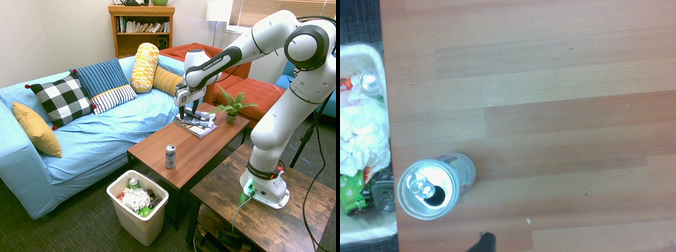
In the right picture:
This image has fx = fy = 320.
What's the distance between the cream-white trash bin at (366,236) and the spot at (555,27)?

Just about 47.4cm.

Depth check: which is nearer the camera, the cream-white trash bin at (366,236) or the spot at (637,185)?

It looks like the spot at (637,185) is nearer.

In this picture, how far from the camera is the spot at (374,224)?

58.7cm or so.

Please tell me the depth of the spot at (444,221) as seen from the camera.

Looks like 44.3cm.

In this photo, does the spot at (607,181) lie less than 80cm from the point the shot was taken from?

Yes

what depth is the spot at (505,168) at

The camera is 44.4cm from the spot at (505,168).

